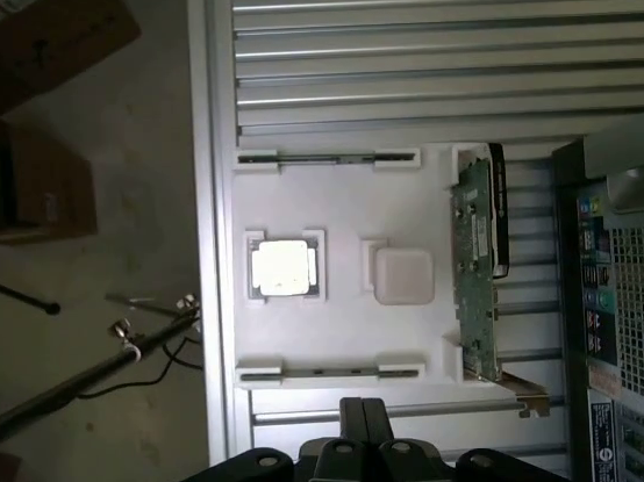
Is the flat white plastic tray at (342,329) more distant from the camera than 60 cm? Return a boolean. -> False
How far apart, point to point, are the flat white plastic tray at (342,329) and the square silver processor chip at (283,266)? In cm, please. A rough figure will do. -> Roughly 7 cm
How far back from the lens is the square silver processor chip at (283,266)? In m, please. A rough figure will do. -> Roughly 0.36 m
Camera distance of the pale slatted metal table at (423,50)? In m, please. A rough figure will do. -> Roughly 0.38 m
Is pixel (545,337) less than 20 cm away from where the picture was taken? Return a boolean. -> False
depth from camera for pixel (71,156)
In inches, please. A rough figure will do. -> Roughly 46 in
